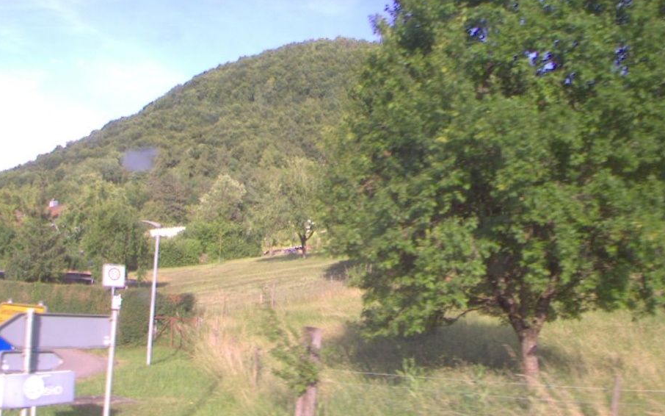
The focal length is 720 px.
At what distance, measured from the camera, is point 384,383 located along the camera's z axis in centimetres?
1193

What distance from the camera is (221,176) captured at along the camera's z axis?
79.6 m

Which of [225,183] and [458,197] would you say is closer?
[458,197]

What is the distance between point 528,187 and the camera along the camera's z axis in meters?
9.54

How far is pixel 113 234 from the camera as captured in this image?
44982 millimetres

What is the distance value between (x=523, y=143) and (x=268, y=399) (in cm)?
522

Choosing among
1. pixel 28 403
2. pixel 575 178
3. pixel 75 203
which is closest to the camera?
pixel 28 403

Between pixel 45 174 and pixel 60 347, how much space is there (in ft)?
135

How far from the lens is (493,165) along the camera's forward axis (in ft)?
37.4

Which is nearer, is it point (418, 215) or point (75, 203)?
point (418, 215)

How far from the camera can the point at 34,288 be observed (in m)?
38.0

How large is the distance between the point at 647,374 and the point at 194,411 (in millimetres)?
7576

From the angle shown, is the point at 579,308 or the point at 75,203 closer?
the point at 579,308

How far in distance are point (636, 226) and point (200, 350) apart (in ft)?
49.3

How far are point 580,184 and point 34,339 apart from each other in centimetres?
795

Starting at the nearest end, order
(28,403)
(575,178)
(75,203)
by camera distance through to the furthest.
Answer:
(28,403), (575,178), (75,203)

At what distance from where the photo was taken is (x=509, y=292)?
461 inches

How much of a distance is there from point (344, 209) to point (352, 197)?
80 cm

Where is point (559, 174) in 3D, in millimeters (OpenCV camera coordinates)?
(3147, -425, 10237)

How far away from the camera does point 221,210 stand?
79.6 m

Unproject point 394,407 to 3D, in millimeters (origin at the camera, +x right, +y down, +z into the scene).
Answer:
(860, 2637, 9722)

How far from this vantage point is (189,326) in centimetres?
2746

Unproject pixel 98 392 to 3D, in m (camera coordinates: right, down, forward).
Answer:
(-4.71, 3.55, 14.07)
